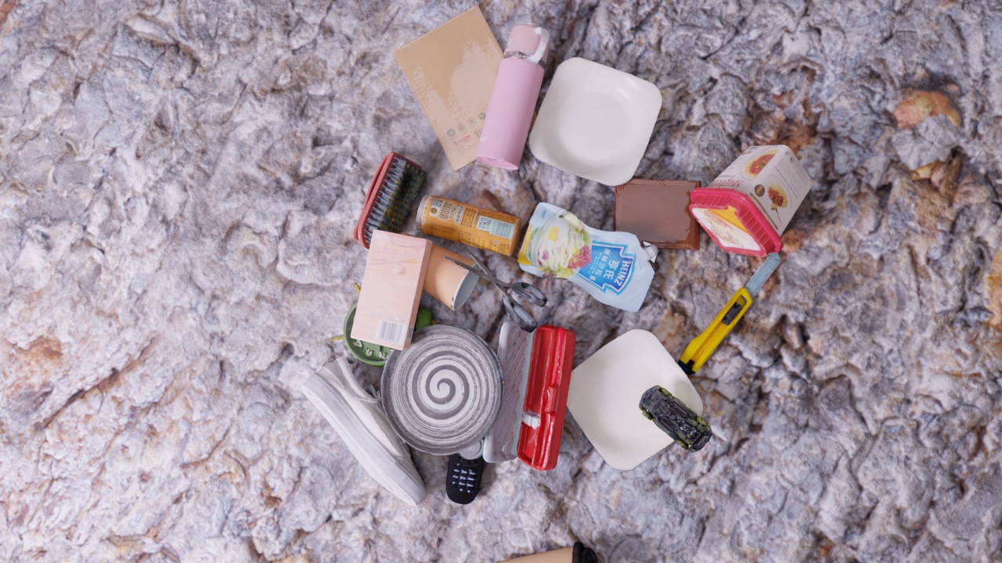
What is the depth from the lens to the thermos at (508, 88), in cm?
101.8
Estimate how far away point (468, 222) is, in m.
1.011
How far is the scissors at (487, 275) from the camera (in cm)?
99.5
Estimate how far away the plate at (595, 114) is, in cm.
103.4
